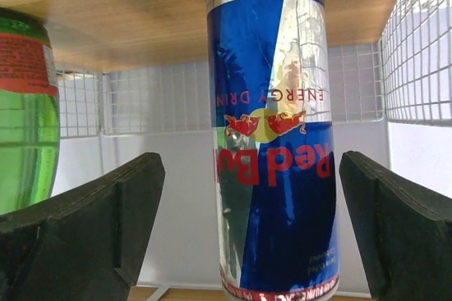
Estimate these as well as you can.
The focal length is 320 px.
**Question:** If we only count the gripper's forward direction, how far is the green bottle from the fingertips?
**Answer:** 2.3 cm.

**Question:** Compute the lateral displacement of the green bottle from the center of the fingertips.
A. right by 11.8 cm
B. left by 11.8 cm
**Answer:** B.

